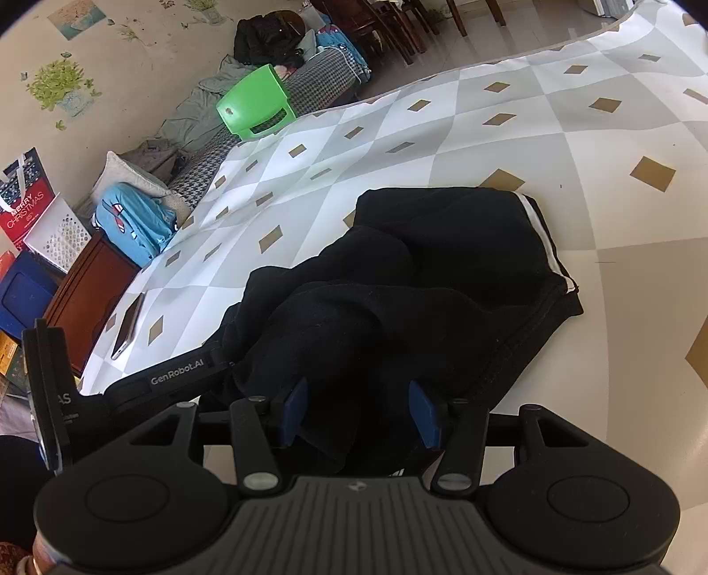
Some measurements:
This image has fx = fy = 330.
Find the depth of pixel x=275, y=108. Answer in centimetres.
The depth is 90.7 centimetres.
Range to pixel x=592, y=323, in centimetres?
Maybe 17.1 centimetres.
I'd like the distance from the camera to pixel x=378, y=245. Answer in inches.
Approximately 9.0 inches.
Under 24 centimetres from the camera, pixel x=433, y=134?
No.
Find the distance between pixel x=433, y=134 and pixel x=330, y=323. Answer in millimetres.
Close to 438 millimetres.
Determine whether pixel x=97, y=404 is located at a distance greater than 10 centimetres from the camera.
Yes.
